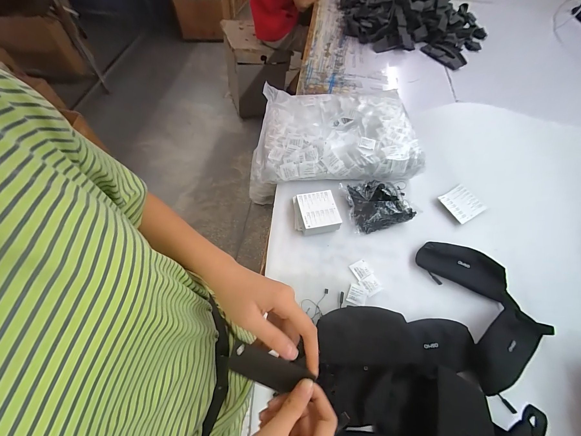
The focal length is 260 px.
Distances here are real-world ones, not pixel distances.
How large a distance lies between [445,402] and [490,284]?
11.39 inches

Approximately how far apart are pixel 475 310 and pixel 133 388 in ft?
2.083

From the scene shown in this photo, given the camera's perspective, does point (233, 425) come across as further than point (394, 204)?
No

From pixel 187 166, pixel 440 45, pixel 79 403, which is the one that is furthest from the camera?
pixel 187 166

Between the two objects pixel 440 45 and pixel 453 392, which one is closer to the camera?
pixel 453 392

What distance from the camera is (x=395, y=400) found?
0.440m

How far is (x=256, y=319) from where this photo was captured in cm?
25.3

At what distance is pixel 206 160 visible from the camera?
1859 mm

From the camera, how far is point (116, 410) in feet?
0.620

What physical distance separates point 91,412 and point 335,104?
0.827m

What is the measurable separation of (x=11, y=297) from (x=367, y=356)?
0.472 m

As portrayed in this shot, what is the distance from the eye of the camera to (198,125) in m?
2.189

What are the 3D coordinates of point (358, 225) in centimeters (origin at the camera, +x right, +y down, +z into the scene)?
(17.1, 2.0, 64.4)

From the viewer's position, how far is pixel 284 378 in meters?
0.261

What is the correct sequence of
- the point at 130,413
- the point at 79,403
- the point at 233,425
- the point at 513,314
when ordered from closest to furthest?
the point at 79,403, the point at 130,413, the point at 233,425, the point at 513,314

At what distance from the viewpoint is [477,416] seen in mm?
397

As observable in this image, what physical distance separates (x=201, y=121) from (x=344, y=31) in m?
1.418

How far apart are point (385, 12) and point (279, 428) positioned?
143.8cm

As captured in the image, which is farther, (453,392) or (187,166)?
(187,166)

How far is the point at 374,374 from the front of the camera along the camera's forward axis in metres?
0.443

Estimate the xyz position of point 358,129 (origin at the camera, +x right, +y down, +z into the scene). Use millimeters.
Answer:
(188, -246, 705)

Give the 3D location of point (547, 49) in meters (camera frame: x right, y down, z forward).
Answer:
(1.325, -0.865, 1.313)

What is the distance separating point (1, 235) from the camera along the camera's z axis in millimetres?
143
